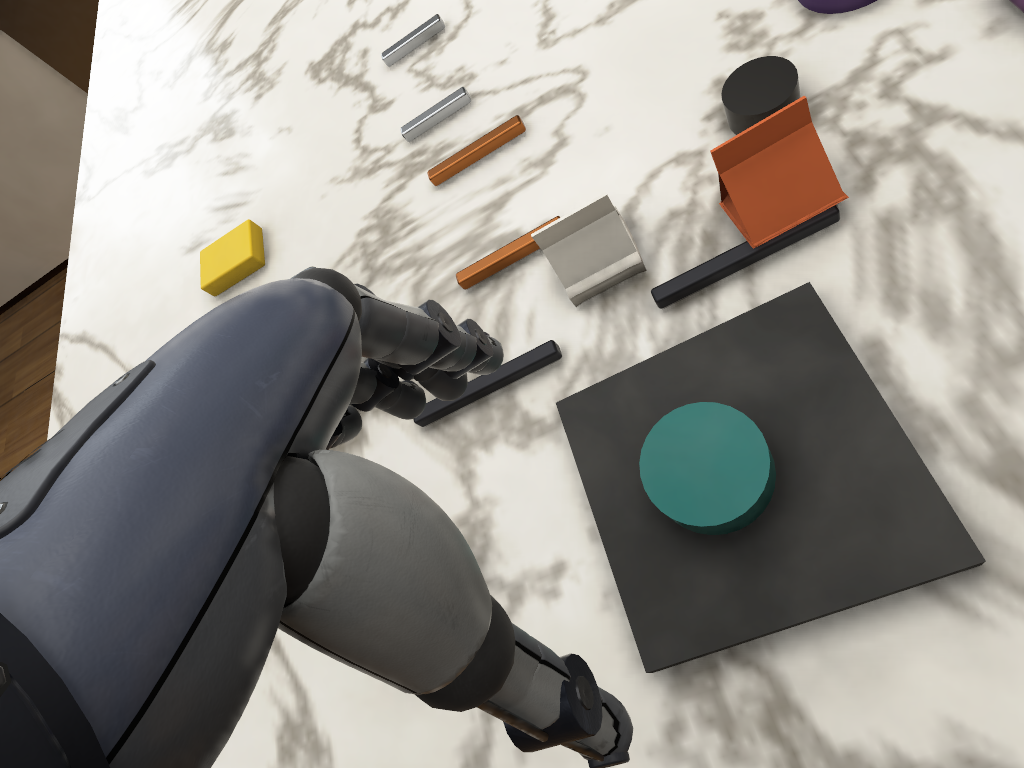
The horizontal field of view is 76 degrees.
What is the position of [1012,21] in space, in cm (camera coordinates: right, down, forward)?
(25.3, -18.3, 32.9)

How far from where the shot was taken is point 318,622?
0.096 metres

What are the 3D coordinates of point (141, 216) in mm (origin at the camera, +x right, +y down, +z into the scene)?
(-379, -171, 667)

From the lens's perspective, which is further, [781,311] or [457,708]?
[781,311]

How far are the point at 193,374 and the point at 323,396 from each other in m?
0.021

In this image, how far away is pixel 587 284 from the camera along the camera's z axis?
37.5 cm

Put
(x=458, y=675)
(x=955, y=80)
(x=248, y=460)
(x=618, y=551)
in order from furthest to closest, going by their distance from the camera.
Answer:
(x=955, y=80), (x=618, y=551), (x=458, y=675), (x=248, y=460)

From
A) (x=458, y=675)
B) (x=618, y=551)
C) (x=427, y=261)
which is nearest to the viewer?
(x=458, y=675)

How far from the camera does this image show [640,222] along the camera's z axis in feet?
1.271

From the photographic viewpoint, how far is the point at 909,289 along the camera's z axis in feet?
1.002

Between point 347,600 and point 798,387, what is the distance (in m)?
0.259

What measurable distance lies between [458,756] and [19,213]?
9.638 ft

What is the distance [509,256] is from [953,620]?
0.292 meters

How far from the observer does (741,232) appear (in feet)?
1.133

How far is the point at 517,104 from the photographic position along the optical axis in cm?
47.3

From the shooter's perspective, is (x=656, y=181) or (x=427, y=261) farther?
(x=427, y=261)

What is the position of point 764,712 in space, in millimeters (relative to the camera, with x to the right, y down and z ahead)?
(105, 137, 271)

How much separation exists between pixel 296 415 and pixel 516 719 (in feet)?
0.252

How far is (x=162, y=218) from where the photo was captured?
64.6 cm

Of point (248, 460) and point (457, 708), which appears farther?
point (457, 708)

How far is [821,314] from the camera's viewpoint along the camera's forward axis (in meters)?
0.308

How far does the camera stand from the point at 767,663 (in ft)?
0.909
